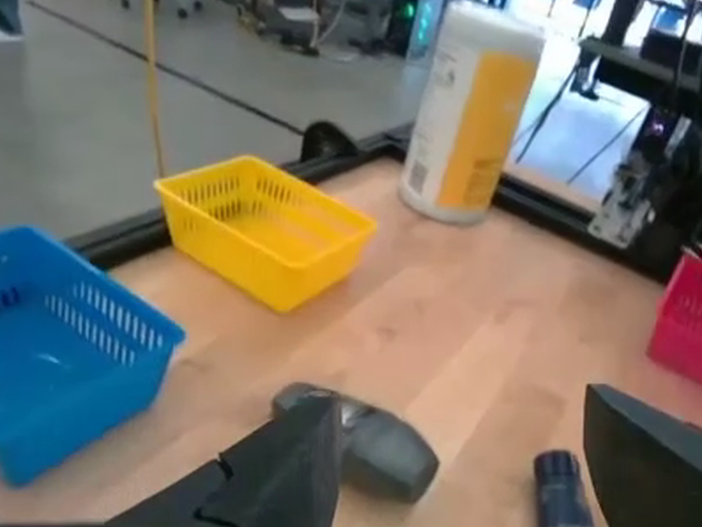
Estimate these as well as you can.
Would moving the blue bin seen at (18, 342) left or right bring it to the horizontal centre of the image?
A. left
B. right
=> B.
Compared to the blue bin seen at (18, 342), which way vertically is the yellow bin seen at (292, 237) in the image, down or up?
A. down
B. up
=> B.
Horizontally in the image, is the blue bin seen at (18, 342) on the left or the right of the yellow bin seen at (292, 237)?
A. right
B. left
=> B.
Does 20 inches of forward motion overshoot the blue bin seen at (18, 342), in terms of where the gripper's fingertips end up?
A. No
B. Yes
=> B.
If the yellow bin seen at (292, 237) stays put, does the blue bin seen at (18, 342) need a nudge closer to the camera or farther from the camera to meet it?
A. closer
B. farther
=> B.
